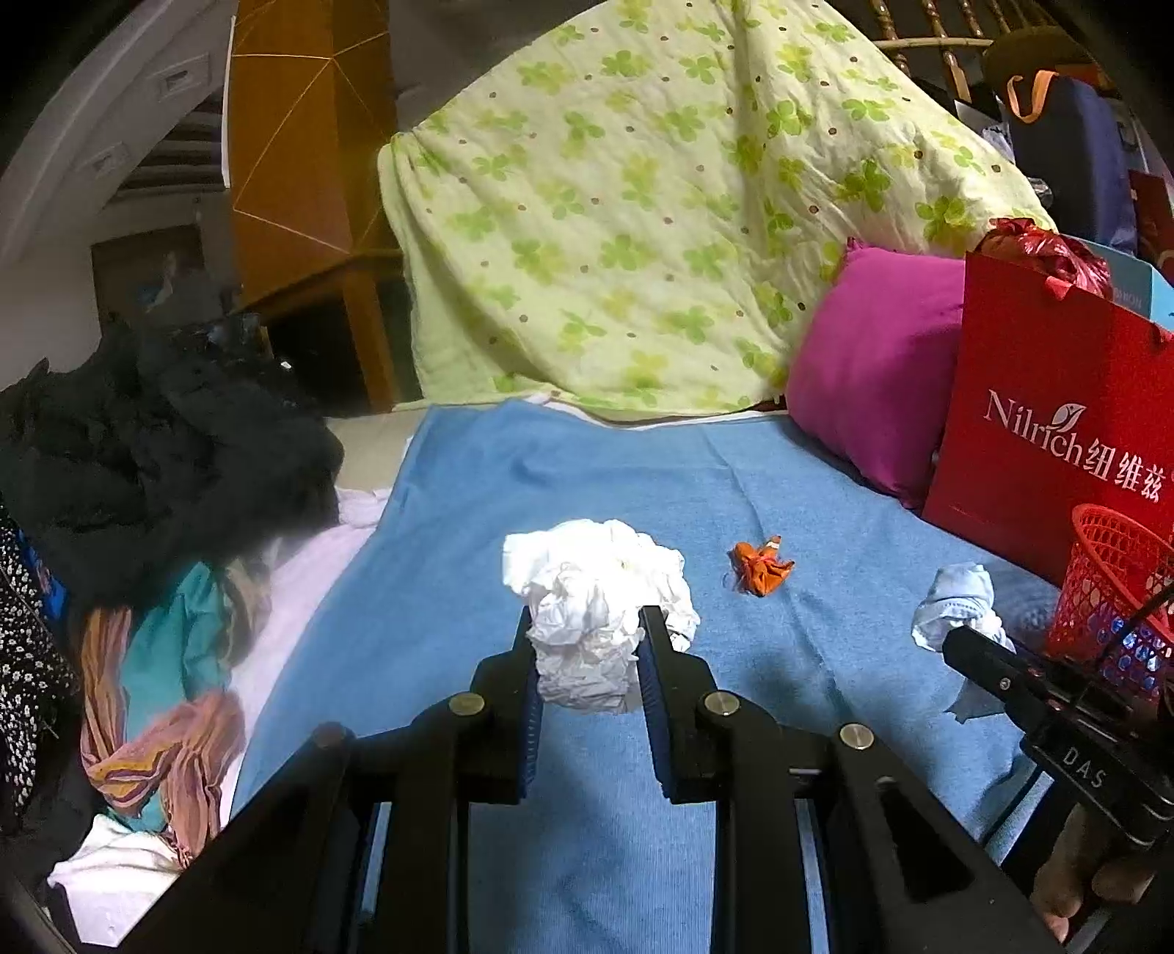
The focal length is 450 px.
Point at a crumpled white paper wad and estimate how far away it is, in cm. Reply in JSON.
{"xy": [597, 588], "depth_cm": 10.3}
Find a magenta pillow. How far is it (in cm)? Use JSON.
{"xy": [873, 367], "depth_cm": 47.8}
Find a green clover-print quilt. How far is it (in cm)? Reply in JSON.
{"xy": [646, 220], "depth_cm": 88.3}
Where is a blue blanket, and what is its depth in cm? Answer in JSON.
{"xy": [661, 477], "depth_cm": 61.9}
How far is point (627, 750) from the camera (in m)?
0.286
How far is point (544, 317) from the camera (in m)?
0.910
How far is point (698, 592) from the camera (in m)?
0.413
